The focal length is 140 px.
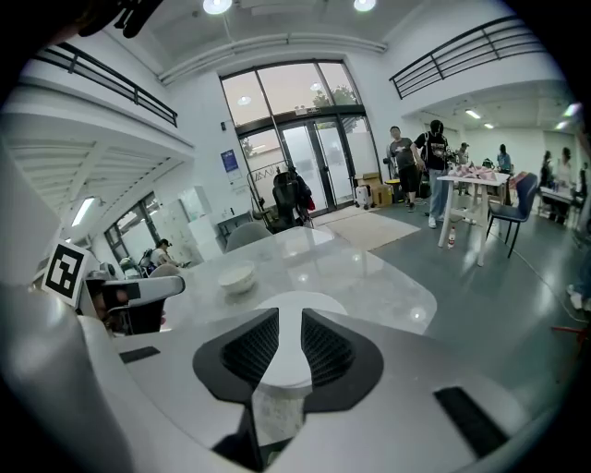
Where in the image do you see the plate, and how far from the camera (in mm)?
(300, 303), 233 mm

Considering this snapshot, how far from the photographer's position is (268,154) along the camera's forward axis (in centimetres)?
290.1

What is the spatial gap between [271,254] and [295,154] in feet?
10.684

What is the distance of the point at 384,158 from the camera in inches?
113.93

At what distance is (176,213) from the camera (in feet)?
7.731

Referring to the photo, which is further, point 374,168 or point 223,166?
point 374,168

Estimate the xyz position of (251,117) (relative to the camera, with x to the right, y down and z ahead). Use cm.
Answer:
(-91.5, -282.4, 254.7)

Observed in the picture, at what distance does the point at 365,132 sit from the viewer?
298.2cm

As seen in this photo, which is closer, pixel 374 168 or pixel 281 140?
pixel 281 140

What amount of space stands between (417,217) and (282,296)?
2643 millimetres

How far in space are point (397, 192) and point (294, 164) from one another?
249.0 centimetres

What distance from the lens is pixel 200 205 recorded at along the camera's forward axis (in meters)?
2.479

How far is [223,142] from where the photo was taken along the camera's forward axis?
2.453m

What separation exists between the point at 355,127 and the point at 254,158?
2771 mm

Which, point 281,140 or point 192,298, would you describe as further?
point 281,140

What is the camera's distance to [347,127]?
114.06 inches

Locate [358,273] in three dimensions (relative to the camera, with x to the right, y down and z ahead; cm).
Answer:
(14.0, 7.1, 26.8)

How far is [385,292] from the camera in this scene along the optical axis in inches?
7.96
